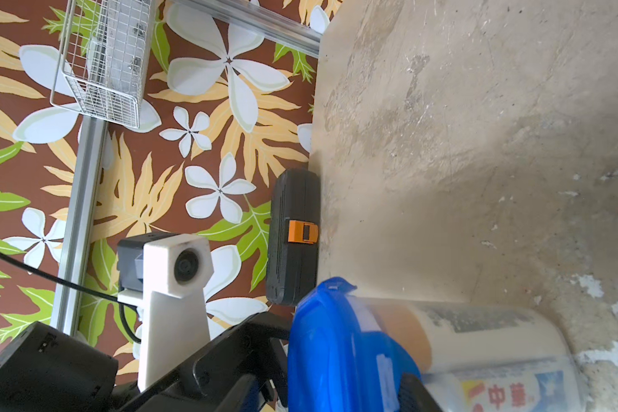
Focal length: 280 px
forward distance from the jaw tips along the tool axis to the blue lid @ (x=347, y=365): 1.0cm
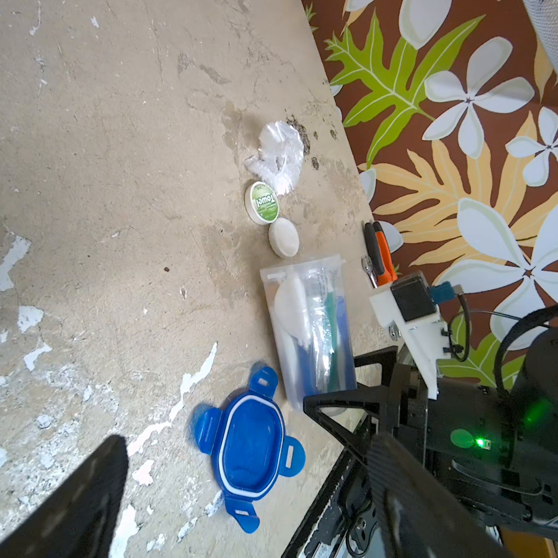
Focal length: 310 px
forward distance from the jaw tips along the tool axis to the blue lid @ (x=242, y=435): 13.1cm
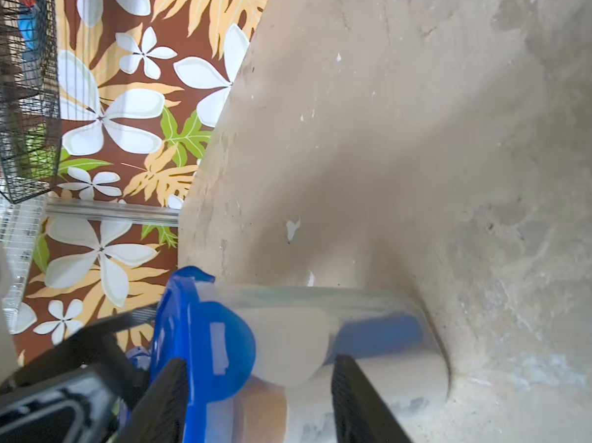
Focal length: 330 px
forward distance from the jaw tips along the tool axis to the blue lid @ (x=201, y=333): 3.3cm
